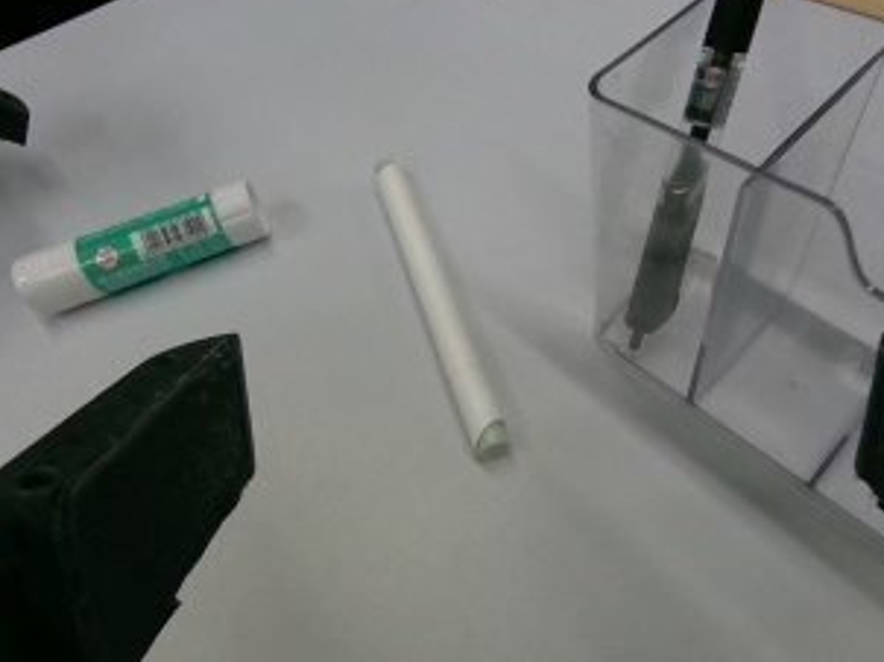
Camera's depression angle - 54°
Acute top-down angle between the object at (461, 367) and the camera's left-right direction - 73°
